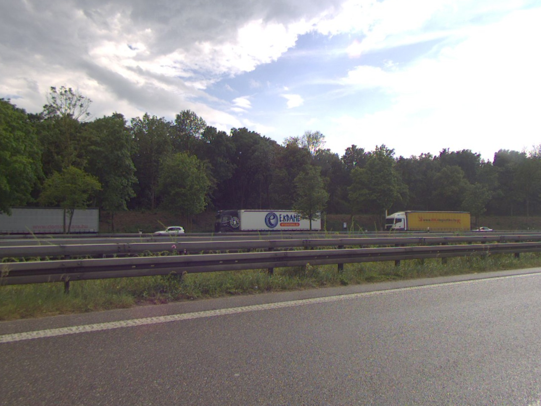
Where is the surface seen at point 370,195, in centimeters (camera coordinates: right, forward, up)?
(1267, 5376, 88)

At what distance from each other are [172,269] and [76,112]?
110 ft

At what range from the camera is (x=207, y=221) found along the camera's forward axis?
72209 mm

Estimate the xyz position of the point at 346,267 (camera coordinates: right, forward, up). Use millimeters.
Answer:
(1688, 9443, -1391)

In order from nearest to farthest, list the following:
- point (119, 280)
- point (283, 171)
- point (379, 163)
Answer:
point (119, 280) → point (379, 163) → point (283, 171)

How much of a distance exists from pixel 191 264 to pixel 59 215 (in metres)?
47.0

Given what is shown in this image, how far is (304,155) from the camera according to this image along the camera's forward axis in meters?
70.3

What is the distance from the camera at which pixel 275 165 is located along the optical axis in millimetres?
70333

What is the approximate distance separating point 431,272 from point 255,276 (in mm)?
5004

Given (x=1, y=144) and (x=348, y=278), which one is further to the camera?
(x=1, y=144)

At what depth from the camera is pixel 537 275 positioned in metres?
10.5

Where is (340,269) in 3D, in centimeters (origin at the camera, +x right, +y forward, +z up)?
(152, 924, -141)

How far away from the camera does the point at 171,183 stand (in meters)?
41.2

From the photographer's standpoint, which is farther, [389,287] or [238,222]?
[238,222]

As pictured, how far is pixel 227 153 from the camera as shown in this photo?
261ft

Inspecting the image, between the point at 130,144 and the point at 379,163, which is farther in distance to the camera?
the point at 130,144

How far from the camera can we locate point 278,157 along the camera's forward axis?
74.2 meters

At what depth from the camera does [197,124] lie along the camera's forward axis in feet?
257

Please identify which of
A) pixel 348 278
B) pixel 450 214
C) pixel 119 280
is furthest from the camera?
pixel 450 214

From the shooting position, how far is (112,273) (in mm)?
6482

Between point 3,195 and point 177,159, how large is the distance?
1508 cm

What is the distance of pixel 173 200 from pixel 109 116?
3464 centimetres

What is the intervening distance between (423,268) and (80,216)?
46977 mm
